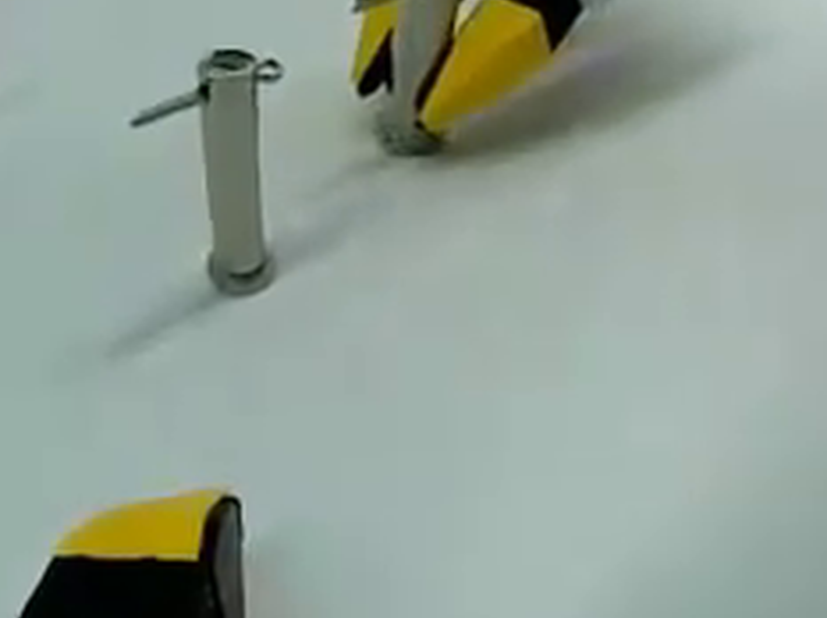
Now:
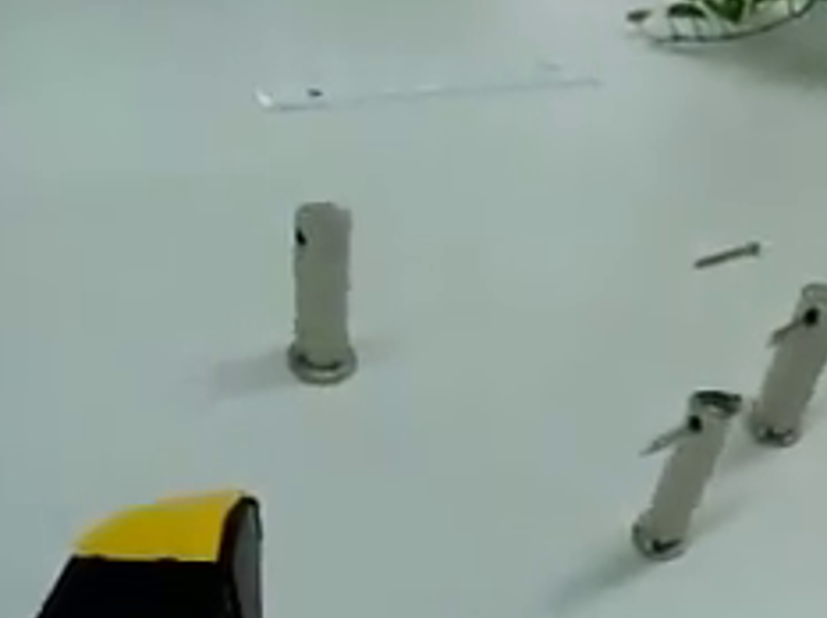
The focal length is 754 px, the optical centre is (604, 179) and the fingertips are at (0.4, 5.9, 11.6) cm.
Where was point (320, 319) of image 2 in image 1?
out of view
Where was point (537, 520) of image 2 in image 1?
[109, 259]
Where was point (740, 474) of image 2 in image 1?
[351, 191]
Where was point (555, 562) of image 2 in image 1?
[127, 301]
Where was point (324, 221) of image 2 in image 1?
out of view
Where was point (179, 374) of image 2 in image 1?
out of view
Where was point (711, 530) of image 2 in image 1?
[308, 257]
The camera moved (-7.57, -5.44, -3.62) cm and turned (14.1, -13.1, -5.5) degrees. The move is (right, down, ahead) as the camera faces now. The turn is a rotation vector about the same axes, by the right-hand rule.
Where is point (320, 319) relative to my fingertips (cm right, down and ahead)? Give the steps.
Match in image 1: out of view, so can't triangulate
Depth by eye: about 24.7 cm
Right of the camera: about -9.9 cm
Down from the camera: about 4.9 cm
From the fingertips = (right, down, depth) - fingertips = (-9.9, 4.9, 24.7) - (0.4, 5.9, 11.6) = (-10.3, -1.0, 13.1) cm
Is that point where the fingertips would close? no
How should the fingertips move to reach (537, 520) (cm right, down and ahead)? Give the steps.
Match in image 1: (109, 259)
Lens distortion: too large to triangulate
Depth by eye: about 22.4 cm
Right of the camera: about -2.1 cm
Down from the camera: about 10.9 cm
From the fingertips = (right, down, depth) - fingertips = (-2.1, 10.9, 22.4) - (0.4, 5.9, 11.6) = (-2.5, 5.0, 10.8) cm
Is that point where the fingertips would close? no
